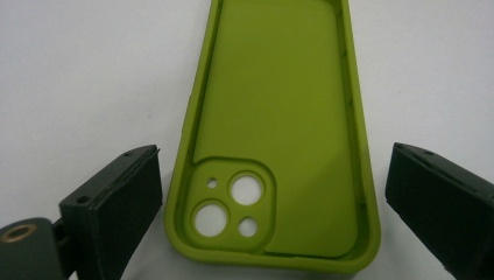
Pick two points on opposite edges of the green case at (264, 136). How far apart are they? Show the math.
Physical span ~ 7.9 cm
Edges: (182, 136), (365, 136)
Apparent span = 365 - 182 = 183 px
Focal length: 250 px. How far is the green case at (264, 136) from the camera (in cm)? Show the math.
Depth = focal length * physical span / apparent span = 250 * 7.9 / 183 = 10.8 cm
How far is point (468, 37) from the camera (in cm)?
14.6
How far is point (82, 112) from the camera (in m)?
0.120
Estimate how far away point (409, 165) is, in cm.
7.8
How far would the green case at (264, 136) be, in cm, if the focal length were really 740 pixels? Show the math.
Depth = focal length * physical span / apparent span = 740 * 7.9 / 183 = 31.9 cm
